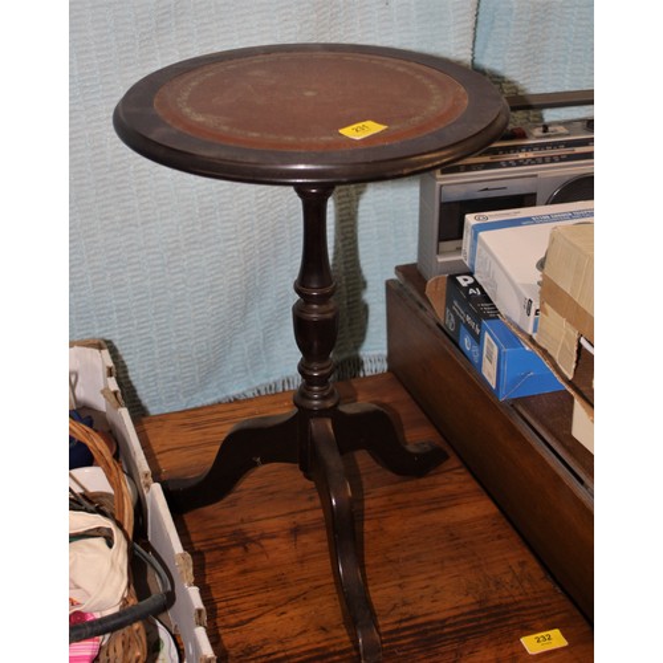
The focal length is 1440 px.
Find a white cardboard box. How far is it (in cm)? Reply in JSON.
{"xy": [517, 256], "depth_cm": 147.7}
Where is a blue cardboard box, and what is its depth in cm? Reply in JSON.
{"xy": [493, 342], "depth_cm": 147.1}
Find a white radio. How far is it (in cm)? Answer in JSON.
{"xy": [503, 186], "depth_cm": 160.9}
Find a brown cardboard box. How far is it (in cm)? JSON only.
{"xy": [570, 316], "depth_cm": 135.1}
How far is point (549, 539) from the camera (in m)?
1.461
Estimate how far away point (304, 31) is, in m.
1.620
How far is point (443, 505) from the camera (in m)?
1.578
